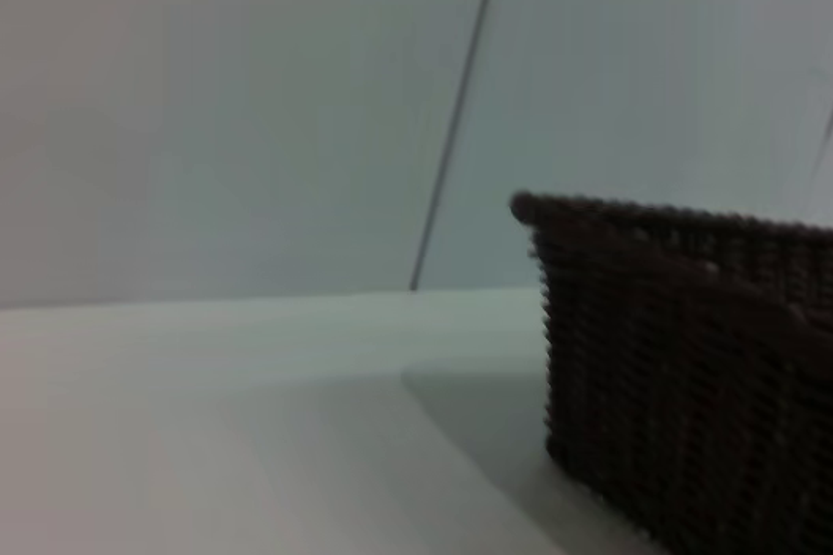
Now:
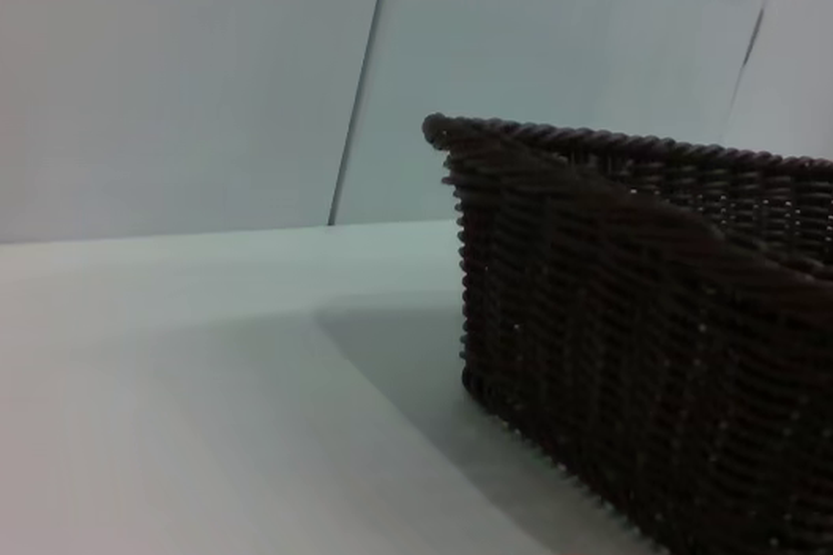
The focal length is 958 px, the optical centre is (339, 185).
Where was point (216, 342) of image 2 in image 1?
[309, 402]
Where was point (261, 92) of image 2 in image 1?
[351, 163]
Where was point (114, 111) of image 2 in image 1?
[216, 180]
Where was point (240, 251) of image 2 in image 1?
[328, 313]
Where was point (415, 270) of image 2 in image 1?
[496, 336]
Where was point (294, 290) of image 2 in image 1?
[380, 353]
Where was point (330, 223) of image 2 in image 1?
[413, 287]
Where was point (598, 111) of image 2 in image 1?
[677, 182]
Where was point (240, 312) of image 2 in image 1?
[330, 373]
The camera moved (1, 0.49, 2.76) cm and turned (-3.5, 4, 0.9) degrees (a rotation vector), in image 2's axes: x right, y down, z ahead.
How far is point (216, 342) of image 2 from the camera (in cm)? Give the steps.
In image 1: (309, 402)
Lens distortion: small
Without the rotation = (309, 402) rotated by (3.5, -4, -0.9) degrees = (245, 343)
Shift in x = 245 - 216 = 29 px
Pixels from centre = 245 - 339 = -94 px
Depth = (focal length * move right - pixels from centre * move ahead) / shift = (958 * 1 - (-94) * 2.76) / 29 = (958 - (-259.44)) / 29 = 1217.44 / 29 = 42.0 cm
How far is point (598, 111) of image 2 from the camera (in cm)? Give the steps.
In image 1: (677, 182)
Lens distortion: small
Without the rotation = (677, 182) rotated by (3.5, -4, -0.9) degrees = (604, 119)
Shift in y = 119 - 111 = 8 px, too small to triangulate
Estimated depth ~ 67.9 cm
